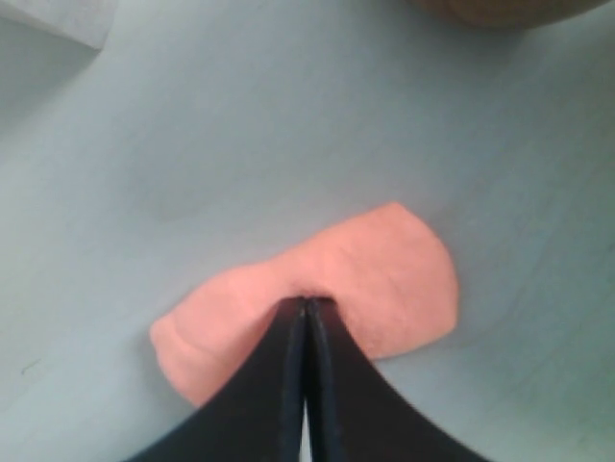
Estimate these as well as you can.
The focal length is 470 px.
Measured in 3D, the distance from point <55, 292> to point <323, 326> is 3 in.
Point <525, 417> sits 5 in from the camera.
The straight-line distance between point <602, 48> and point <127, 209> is 5 in.
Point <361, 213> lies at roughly 5 in from the camera.
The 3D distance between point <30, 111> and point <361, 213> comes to 4 in.
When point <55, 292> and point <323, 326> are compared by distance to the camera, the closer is point <323, 326>.
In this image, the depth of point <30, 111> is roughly 5 in.
